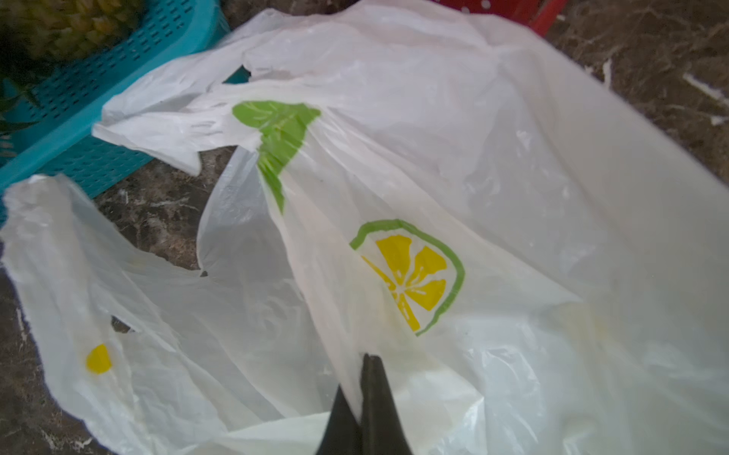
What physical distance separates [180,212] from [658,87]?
45.2 cm

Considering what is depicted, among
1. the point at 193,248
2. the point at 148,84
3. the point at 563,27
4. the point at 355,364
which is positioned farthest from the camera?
the point at 193,248

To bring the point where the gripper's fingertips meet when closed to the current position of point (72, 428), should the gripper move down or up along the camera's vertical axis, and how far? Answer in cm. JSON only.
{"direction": "down", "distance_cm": 17.0}

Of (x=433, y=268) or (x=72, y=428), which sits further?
(x=72, y=428)

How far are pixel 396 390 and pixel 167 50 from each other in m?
0.213

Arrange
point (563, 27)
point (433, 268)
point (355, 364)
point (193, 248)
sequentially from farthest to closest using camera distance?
point (193, 248), point (563, 27), point (433, 268), point (355, 364)

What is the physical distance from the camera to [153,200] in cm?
28.0

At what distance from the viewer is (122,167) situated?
25.6cm

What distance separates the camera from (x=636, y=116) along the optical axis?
20.4 centimetres

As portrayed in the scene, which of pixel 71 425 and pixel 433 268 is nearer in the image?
pixel 433 268

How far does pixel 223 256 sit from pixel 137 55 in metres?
0.235

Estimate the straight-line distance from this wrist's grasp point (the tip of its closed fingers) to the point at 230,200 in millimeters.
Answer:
222

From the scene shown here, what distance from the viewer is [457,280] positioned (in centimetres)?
19.4

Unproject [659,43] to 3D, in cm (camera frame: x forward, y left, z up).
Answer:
(20.7, -24.1, 13.9)

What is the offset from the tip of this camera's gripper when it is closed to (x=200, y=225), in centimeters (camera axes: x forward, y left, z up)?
(17.2, 17.1, 5.1)

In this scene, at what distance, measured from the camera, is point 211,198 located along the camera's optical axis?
26.3 centimetres

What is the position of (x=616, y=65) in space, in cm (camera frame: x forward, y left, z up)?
(21.1, -21.1, 12.5)

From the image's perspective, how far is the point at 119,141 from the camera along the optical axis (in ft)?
0.463

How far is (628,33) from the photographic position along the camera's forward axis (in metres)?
0.210

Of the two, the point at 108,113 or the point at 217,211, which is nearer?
the point at 108,113

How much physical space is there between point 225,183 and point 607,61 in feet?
1.176

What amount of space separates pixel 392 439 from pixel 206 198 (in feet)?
0.922

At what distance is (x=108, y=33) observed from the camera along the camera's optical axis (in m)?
0.246

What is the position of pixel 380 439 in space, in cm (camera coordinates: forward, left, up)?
(6.0, -0.4, -4.7)

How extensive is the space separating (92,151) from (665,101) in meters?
0.467

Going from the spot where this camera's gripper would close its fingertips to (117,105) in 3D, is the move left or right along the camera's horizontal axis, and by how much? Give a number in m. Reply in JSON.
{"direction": "left", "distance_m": 0.136}

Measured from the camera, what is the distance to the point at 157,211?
27.9cm
